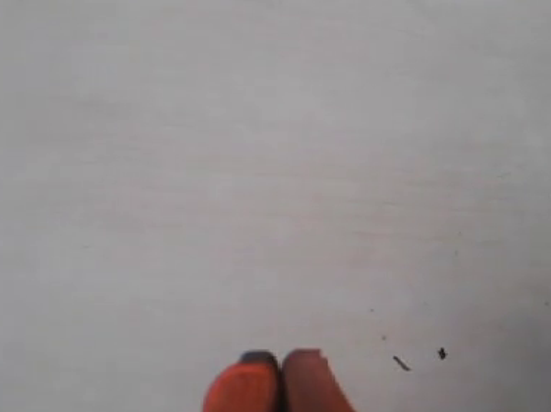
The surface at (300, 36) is 0.000 m above the table.
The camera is 0.260 m above the table.
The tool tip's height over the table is 0.142 m.
